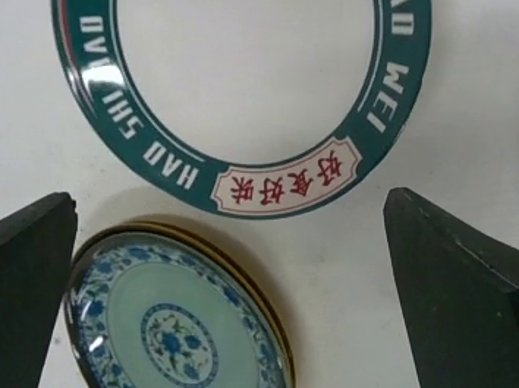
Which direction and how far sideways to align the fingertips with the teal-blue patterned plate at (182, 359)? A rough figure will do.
Left 3 centimetres.
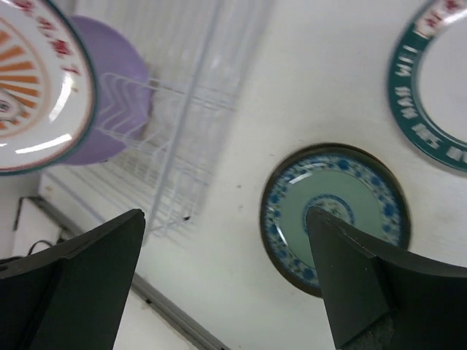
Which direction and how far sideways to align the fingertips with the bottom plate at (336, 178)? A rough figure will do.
Right 11 centimetres.
